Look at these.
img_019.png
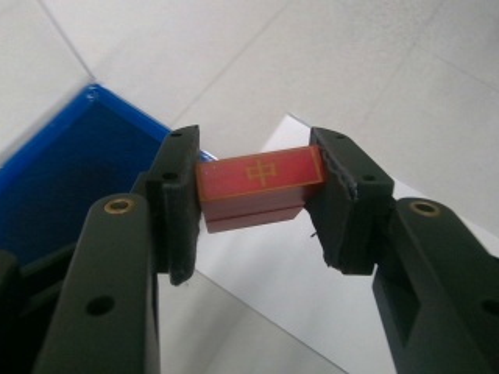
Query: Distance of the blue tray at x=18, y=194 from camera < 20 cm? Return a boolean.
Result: true
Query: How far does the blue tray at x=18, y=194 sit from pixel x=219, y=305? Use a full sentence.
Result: The distance separating pixel x=219, y=305 and the blue tray at x=18, y=194 is roughly 10.9 cm.
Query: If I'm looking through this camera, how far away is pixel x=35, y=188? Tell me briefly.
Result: Pixel x=35, y=188 has a depth from the camera of 15.6 cm.
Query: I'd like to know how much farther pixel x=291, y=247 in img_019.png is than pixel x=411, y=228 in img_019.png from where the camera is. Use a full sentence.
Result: Relative to the camera, pixel x=291, y=247 in img_019.png is deeper than pixel x=411, y=228 in img_019.png by 11.5 cm.
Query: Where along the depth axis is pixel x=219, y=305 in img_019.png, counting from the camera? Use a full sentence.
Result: The picture puts pixel x=219, y=305 in img_019.png at a depth of 16.1 cm.
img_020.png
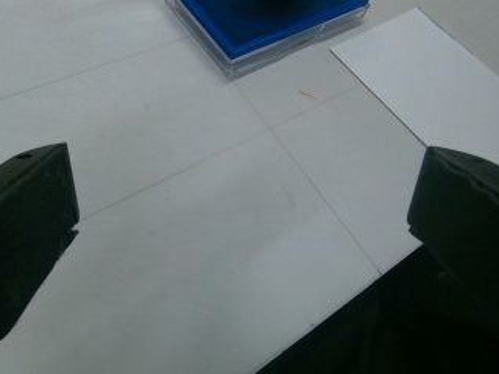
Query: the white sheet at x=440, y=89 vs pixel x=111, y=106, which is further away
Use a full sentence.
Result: Of the white sheet at x=440, y=89 and pixel x=111, y=106, the one sitting further away is the white sheet at x=440, y=89.
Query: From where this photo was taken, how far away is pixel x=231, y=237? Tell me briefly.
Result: The camera is separated from pixel x=231, y=237 by 18.1 cm.
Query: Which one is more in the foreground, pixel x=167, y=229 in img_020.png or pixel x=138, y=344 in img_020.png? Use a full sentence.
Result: Checking pixel x=167, y=229 in img_020.png against pixel x=138, y=344 in img_020.png, the one with less depth is pixel x=138, y=344 in img_020.png.
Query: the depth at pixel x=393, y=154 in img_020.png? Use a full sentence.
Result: Seen from the camera, pixel x=393, y=154 in img_020.png lies at a depth of 22.9 cm.
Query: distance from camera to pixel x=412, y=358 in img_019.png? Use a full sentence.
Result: Measured from the camera, pixel x=412, y=358 in img_019.png is 6.1 cm away.
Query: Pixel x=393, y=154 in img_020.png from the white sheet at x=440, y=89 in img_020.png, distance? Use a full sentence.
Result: Measured in 3D, the distance from pixel x=393, y=154 in img_020.png to the white sheet at x=440, y=89 in img_020.png is 8.0 cm.
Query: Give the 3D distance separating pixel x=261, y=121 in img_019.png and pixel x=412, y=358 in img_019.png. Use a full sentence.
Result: Measured point to point, pixel x=261, y=121 in img_019.png and pixel x=412, y=358 in img_019.png are 16.2 cm apart.
